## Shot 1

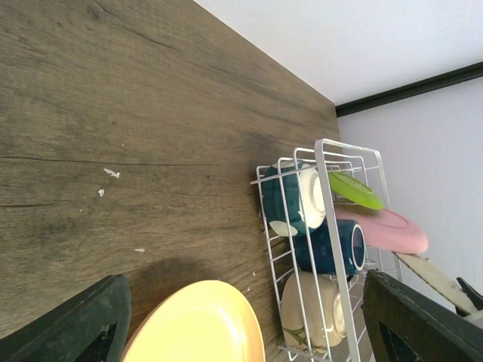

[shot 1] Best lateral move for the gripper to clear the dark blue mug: left.
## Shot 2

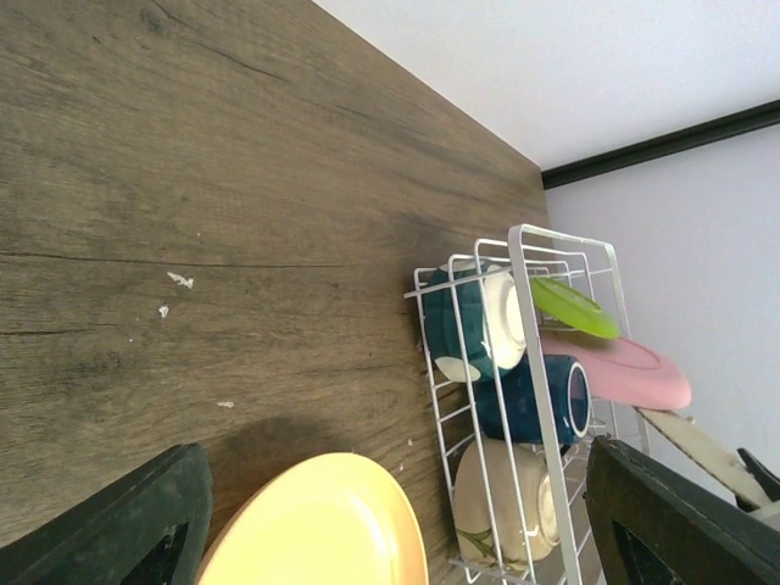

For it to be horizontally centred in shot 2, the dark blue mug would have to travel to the left.
